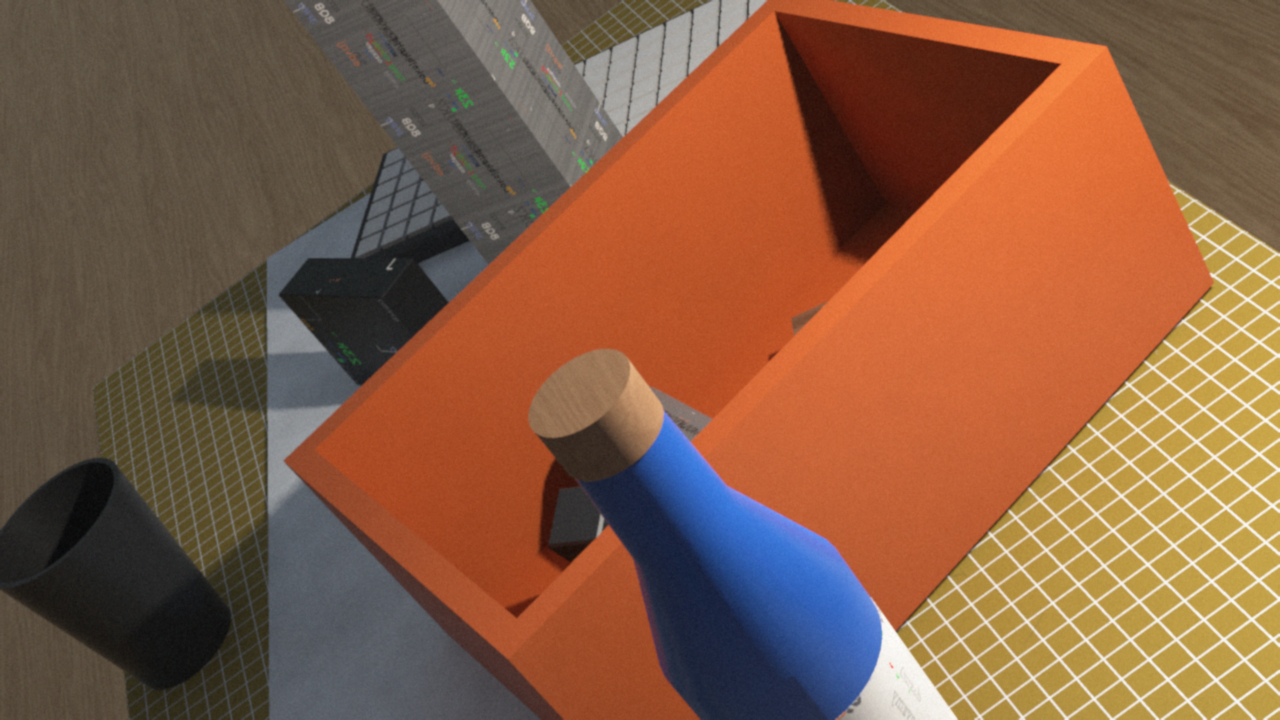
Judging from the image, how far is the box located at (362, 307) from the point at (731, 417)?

36.1 cm

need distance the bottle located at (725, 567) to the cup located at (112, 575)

45.5 cm

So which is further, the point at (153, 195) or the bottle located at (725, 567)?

the point at (153, 195)

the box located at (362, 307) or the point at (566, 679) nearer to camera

the point at (566, 679)

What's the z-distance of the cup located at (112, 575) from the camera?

82.1 cm

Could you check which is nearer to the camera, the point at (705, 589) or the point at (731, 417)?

the point at (705, 589)

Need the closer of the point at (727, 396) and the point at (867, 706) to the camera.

the point at (867, 706)

